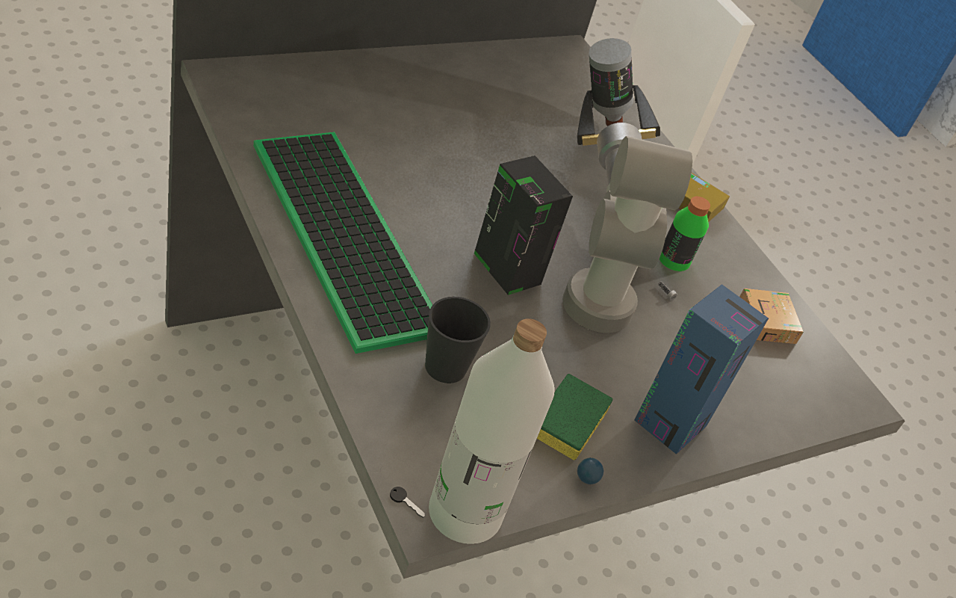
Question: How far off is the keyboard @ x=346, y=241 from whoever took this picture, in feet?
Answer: About 5.0 ft

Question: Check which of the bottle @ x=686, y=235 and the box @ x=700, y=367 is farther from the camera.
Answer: The bottle

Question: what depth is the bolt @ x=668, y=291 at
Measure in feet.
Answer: About 5.3 ft

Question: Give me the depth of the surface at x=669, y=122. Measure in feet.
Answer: About 8.8 ft

